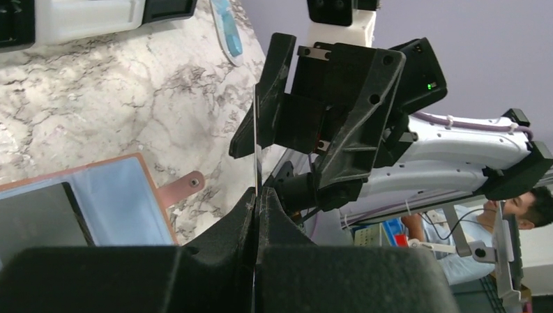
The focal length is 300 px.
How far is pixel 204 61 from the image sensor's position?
462mm

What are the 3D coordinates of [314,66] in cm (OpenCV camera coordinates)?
(3.3, -8.0, 26.9)

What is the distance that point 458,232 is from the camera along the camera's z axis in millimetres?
790

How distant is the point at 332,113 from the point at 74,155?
216mm

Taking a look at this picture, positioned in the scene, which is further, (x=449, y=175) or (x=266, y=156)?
(x=266, y=156)

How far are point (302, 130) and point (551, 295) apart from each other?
387.2 centimetres

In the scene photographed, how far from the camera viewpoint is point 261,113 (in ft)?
0.790

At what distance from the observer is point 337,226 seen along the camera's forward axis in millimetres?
810

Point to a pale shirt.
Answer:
(465, 265)

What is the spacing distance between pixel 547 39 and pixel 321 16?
1.955ft

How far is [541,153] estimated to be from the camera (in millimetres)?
399

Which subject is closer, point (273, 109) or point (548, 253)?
point (273, 109)

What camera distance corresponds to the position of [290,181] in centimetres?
52.8

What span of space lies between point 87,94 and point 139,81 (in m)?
0.070

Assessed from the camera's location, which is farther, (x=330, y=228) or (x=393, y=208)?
(x=393, y=208)

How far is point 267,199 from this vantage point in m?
0.122

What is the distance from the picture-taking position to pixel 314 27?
27.3 cm

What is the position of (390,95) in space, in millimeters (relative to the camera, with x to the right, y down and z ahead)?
(87, -47, 232)
